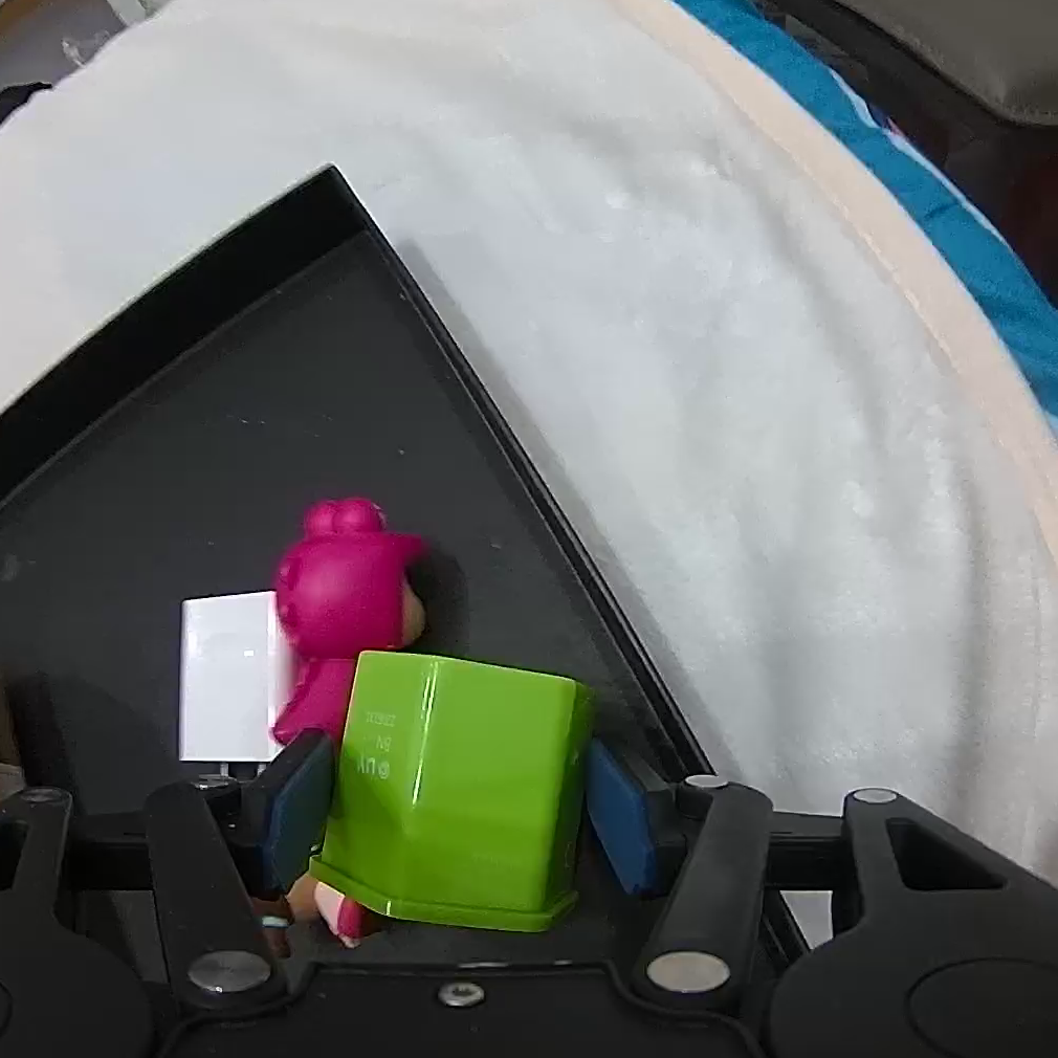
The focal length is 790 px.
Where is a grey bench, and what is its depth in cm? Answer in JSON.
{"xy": [1015, 5], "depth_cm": 23.0}
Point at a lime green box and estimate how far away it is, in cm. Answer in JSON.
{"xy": [460, 791], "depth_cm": 12.4}
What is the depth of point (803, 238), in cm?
20.1
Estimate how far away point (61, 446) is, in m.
0.27
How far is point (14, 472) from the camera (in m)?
0.27
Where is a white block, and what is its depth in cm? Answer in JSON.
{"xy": [229, 676], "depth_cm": 19.9}
